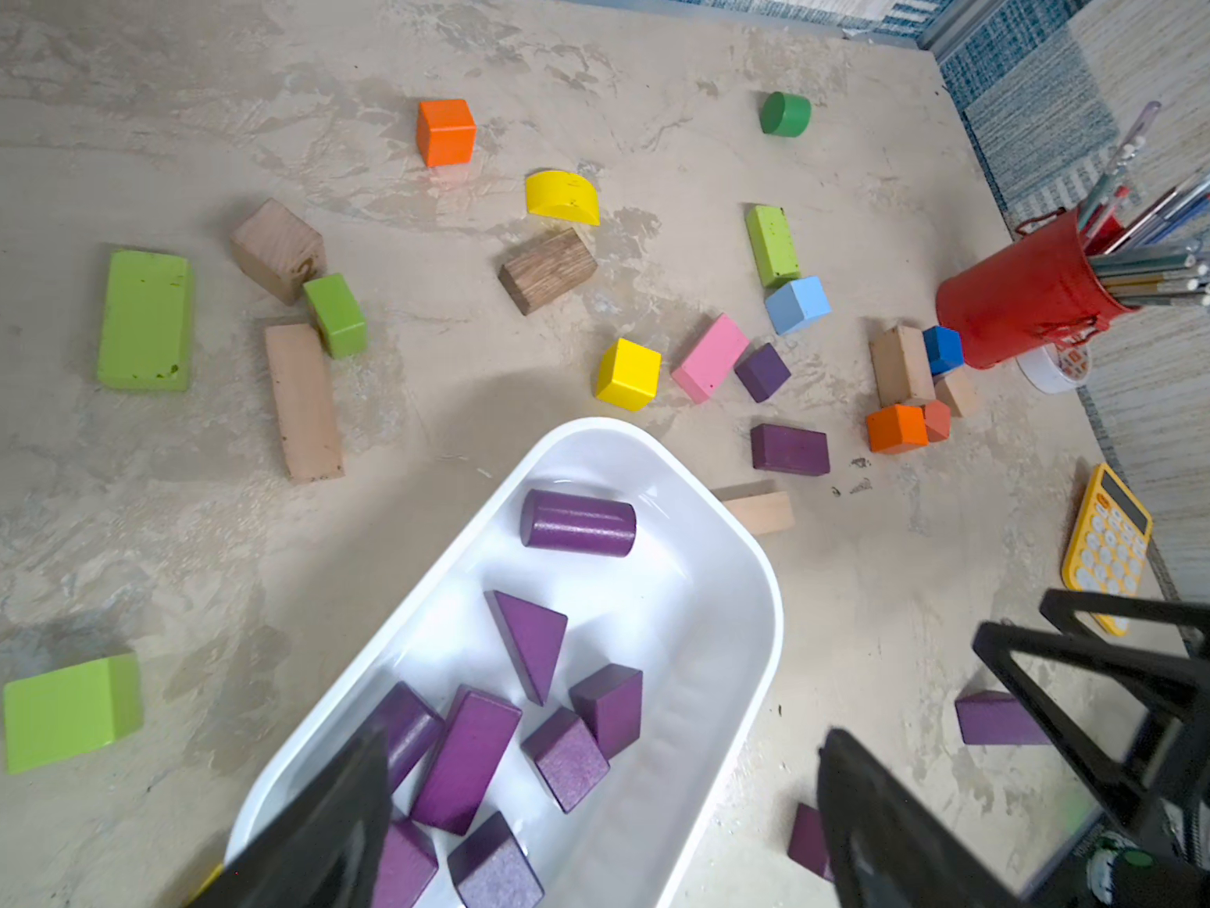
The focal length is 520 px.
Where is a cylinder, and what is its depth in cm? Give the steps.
Position in the image: (566, 522)
Edge pixels: (521, 517), (635, 529)
Span in pixels = sqrt((635 - 521)**2 + (529 - 517)**2) = 115 px
Physical span ~ 6.2 cm
Depth = focal length * physical span / span in pixels = 520 * 6.2 / 115 = 28.0 cm
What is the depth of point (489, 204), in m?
0.336
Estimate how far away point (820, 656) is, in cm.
35.4
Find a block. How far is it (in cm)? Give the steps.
Position in the image: (72, 708)
Edge pixels: (60, 670), (81, 754)
Span in pixels = sqrt((81 - 60)**2 + (754 - 670)**2) = 87 px
Physical span ~ 2.9 cm
Depth = focal length * physical span / span in pixels = 520 * 2.9 / 87 = 17.3 cm
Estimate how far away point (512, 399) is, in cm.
31.1
